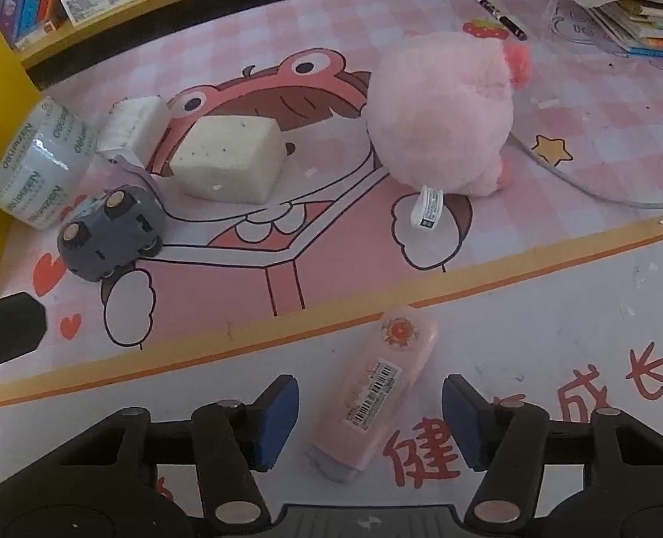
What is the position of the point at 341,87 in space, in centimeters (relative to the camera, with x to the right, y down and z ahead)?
(0.5, -12.4, 28.2)

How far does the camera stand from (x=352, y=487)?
16.1 centimetres

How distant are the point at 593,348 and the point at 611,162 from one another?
0.122 metres

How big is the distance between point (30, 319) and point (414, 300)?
15.5 centimetres

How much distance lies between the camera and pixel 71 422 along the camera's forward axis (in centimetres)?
19.2

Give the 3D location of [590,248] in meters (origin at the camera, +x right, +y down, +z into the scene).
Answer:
(0.130, -0.011, 0.194)

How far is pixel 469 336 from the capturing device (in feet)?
0.604

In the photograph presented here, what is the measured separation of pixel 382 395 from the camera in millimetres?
160

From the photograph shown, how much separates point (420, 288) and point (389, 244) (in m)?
0.029

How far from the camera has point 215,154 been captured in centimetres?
22.3

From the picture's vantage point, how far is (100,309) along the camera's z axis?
0.223m

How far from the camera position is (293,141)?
261mm

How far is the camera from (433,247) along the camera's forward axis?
0.685ft

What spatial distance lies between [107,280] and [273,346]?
114 millimetres

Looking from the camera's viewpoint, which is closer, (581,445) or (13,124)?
(581,445)

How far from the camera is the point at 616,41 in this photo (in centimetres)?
27.8

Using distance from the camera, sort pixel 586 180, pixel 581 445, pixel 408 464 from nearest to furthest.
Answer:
pixel 581 445, pixel 408 464, pixel 586 180

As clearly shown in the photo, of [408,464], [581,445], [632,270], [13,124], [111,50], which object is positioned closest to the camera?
[581,445]

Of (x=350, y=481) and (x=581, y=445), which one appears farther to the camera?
(x=350, y=481)

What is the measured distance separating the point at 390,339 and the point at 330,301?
0.044 meters

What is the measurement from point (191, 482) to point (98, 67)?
406mm

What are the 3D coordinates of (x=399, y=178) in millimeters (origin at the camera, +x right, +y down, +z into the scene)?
(33, -45, 213)
